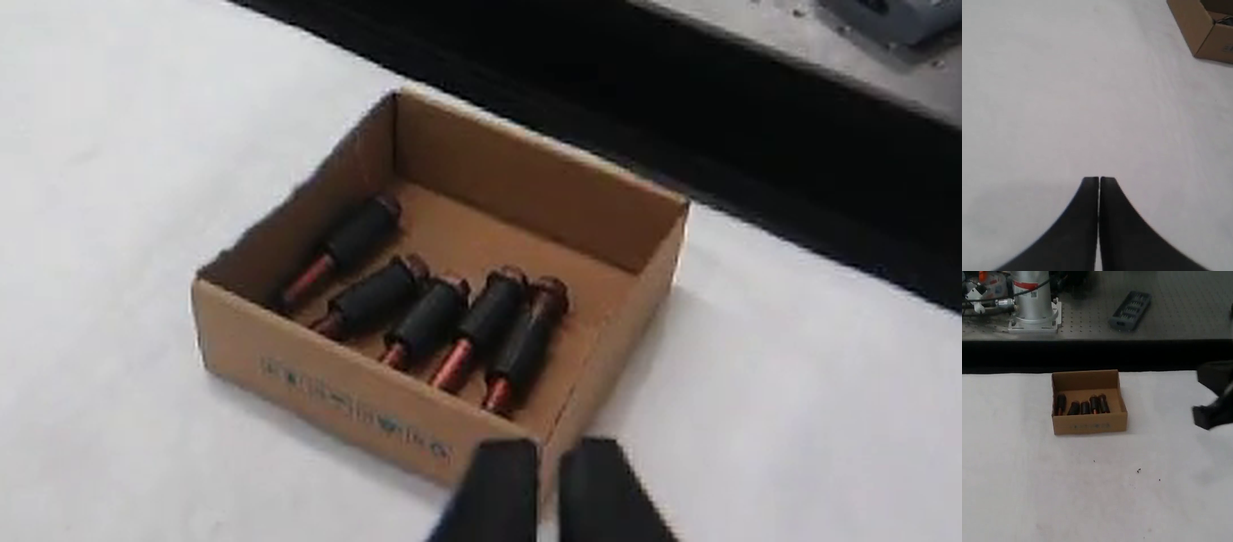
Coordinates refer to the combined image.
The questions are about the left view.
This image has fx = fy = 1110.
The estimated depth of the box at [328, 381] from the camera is 16.2 inches.
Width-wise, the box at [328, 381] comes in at 6.2 inches.
